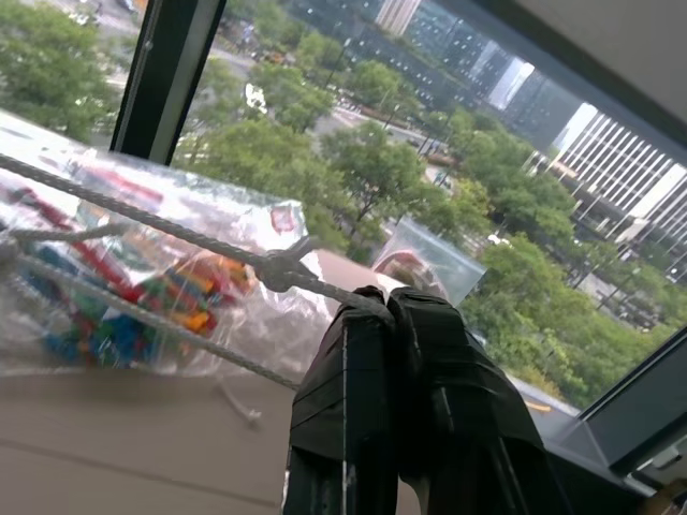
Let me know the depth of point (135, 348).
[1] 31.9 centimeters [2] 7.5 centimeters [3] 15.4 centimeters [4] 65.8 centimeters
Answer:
[1] 31.9 centimeters
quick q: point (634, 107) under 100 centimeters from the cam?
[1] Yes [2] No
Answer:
[1] Yes
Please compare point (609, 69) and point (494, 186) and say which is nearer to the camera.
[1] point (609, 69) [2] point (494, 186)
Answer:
[1] point (609, 69)
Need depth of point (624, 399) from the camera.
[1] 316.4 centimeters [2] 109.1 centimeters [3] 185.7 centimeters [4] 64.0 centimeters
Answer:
[2] 109.1 centimeters
